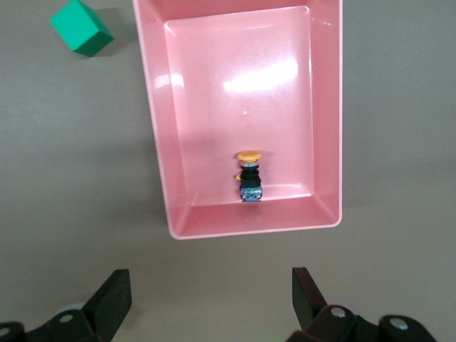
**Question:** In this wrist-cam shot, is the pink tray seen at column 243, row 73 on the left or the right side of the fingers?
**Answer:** right

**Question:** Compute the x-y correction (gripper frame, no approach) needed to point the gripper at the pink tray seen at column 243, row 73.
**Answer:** right by 1 in, up by 7 in

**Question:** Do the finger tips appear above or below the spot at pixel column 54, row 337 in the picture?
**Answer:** above

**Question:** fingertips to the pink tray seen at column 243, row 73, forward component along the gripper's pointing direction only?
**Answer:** 11 in

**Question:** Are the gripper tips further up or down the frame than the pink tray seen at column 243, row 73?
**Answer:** down

